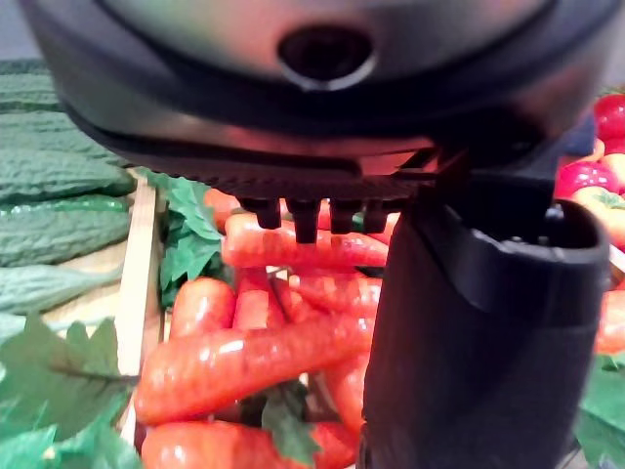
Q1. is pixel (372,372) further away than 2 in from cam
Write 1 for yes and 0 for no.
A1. 1

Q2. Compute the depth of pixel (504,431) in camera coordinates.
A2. Estimated at 0.047 m.

